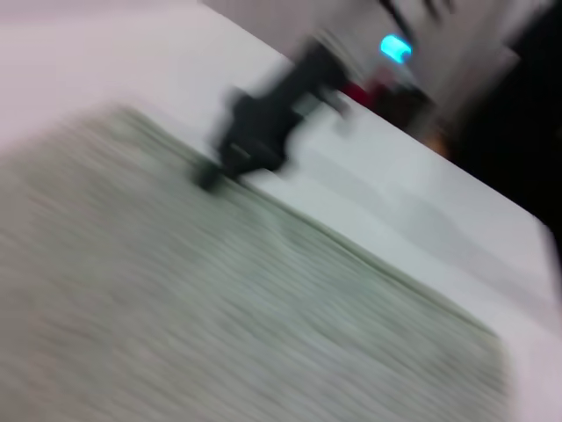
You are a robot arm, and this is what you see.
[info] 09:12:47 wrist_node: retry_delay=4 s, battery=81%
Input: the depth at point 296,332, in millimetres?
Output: 352 millimeters
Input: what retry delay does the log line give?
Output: the retry delay is 4 s.
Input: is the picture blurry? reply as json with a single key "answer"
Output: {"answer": "yes"}
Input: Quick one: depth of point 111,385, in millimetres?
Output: 259 millimeters
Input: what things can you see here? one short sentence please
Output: there's a pale grey-green cloth on a white table, a blurry black object at the cloth's edge, and a glowing cyan light in the background.
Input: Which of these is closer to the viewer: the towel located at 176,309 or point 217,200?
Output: The towel located at 176,309
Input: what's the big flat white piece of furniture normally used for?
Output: putting things on or working at
